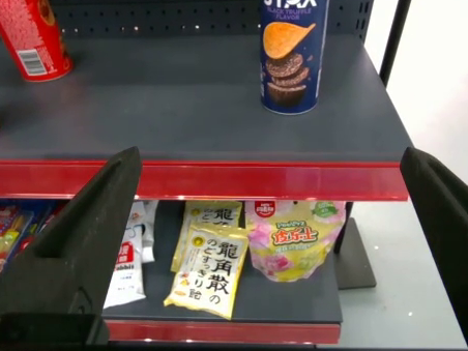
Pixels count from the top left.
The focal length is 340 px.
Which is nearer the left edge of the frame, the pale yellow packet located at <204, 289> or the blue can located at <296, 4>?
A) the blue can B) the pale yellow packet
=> B) the pale yellow packet
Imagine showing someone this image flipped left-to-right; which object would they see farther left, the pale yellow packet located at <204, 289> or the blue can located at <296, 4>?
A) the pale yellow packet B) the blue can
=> B) the blue can
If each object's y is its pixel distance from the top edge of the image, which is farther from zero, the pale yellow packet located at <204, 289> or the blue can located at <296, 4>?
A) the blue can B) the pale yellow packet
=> B) the pale yellow packet
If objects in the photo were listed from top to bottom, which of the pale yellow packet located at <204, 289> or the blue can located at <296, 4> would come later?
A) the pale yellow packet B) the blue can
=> A) the pale yellow packet
